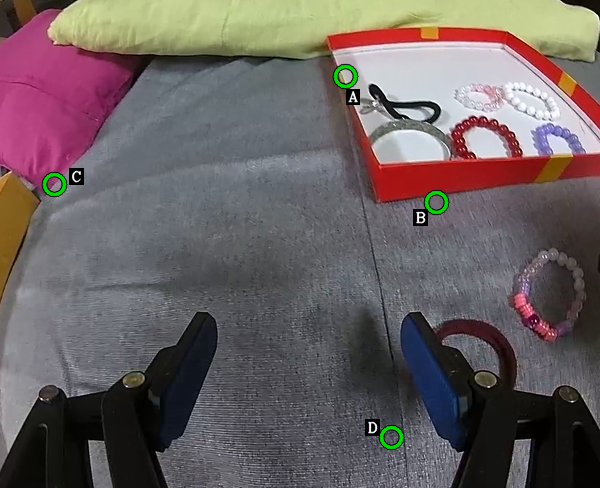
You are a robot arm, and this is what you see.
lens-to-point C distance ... 30 cm
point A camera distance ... 30 cm
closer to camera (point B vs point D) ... point D
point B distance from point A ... 19 cm
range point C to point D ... 43 cm
